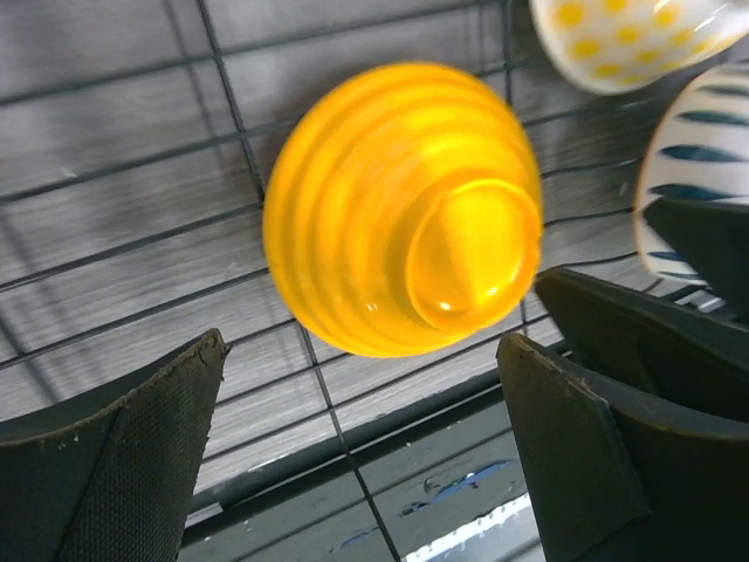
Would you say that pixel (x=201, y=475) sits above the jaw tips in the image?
no
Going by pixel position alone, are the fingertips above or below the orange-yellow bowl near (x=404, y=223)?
below
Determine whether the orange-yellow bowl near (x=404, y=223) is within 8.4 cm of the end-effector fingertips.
yes
